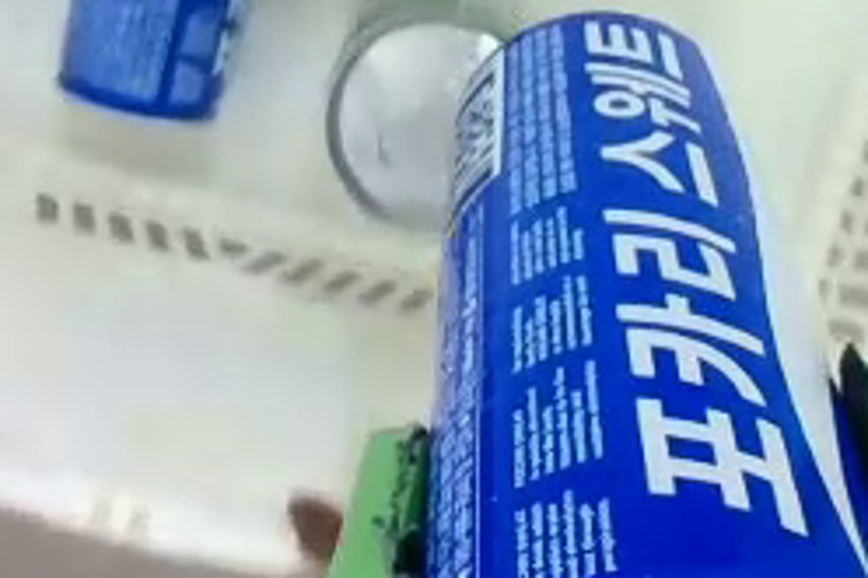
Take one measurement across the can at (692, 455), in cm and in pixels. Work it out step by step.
True size ≈ 4.4 cm
Edge pixels: (432, 455), (855, 455)
Size in the image = 855 − 432 = 423 px
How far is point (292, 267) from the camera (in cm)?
36.5
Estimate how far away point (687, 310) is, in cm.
13.3
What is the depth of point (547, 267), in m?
0.14
